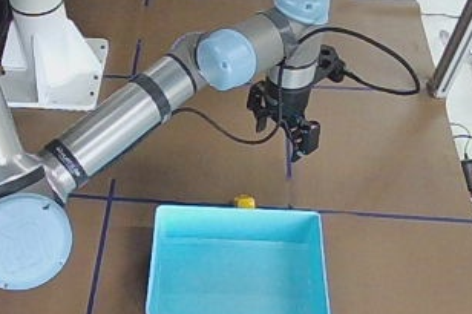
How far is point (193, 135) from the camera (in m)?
1.360
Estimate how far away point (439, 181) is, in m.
1.281
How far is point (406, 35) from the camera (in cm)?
158.5
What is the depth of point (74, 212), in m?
1.230
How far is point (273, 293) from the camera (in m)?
1.116
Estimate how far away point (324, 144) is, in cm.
134.9
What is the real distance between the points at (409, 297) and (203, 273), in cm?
41.1
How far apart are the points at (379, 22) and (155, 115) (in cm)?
106.5
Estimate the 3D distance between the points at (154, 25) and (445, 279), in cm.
102.3
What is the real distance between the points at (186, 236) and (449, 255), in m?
0.548
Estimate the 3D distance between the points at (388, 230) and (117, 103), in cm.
68.5
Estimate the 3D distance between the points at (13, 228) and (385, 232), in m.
0.849
